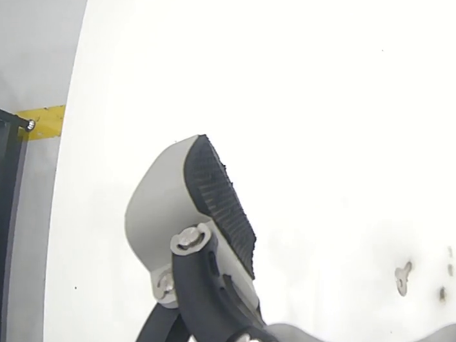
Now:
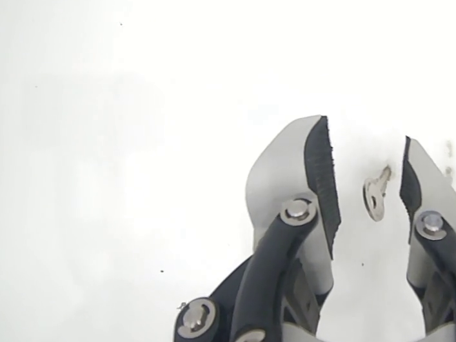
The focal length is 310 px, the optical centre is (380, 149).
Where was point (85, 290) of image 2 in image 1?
hidden
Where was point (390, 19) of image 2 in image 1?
[412, 168]
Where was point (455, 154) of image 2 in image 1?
[454, 255]
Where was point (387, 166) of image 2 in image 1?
[409, 261]
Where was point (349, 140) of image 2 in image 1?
[384, 242]
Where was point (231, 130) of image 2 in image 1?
[312, 232]
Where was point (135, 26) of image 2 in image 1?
[264, 167]
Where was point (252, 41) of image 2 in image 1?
[330, 179]
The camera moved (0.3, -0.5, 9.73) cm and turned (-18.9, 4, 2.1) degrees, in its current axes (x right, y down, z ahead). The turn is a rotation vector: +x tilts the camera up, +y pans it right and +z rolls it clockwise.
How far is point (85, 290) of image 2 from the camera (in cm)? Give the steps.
In image 1: hidden, so can't triangulate
Depth by eye ≈ 14.1 cm
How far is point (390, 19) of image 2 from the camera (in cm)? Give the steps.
In image 1: (412, 168)
Lens distortion: small
With the camera's turn undone = (412, 168) rotated by (18.9, -4, -2.1) degrees = (390, 63)
Parallax in y = 63 - 19 = 44 px
Pixels from centre = 63 - 149 = -86 px
Depth = (focal length × move down - pixels from centre × move ahead) / parallax = (310 × (-0.5) - (-86) × 9.73) / 44 = (-155 - (-836.78)) / 44 = 681.78 / 44 = 15.5 cm
